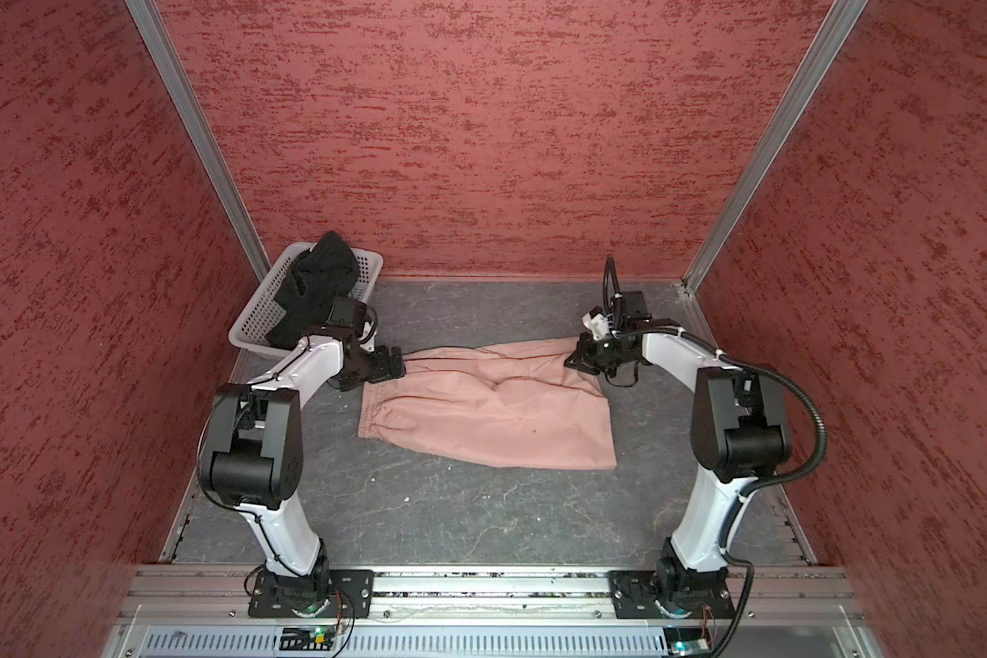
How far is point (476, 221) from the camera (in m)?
1.115
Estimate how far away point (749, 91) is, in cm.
88.0
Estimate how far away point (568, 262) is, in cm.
122.4
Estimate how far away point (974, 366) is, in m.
0.584
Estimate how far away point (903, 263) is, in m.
0.679
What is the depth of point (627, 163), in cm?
99.3
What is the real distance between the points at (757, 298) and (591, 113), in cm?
56.4
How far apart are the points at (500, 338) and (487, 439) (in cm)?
29.3
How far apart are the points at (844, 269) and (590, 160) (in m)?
0.513
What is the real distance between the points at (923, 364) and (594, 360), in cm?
47.4
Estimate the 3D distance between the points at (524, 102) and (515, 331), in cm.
52.3
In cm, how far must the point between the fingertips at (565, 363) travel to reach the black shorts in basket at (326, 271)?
62.9
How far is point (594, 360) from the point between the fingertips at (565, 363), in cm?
10.6
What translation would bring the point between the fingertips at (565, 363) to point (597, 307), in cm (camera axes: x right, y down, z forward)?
6.1, -12.4, -3.4
